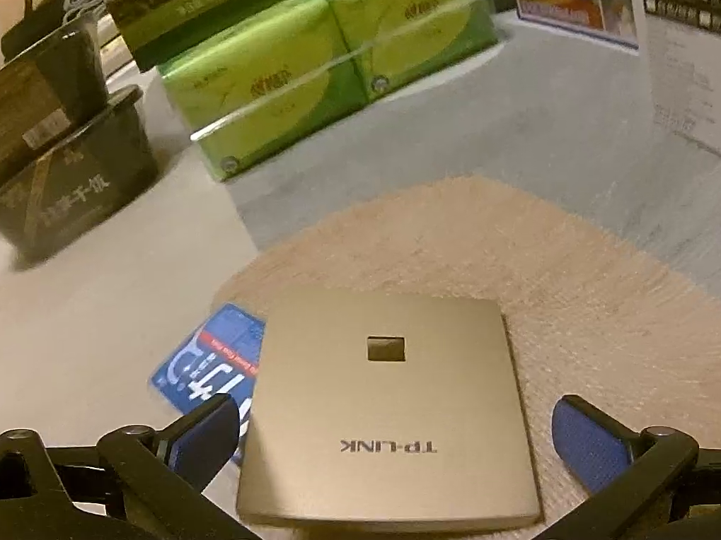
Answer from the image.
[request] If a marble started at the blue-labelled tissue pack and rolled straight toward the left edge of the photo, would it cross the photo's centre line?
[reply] No
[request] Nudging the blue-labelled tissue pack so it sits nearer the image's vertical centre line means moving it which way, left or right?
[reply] Right
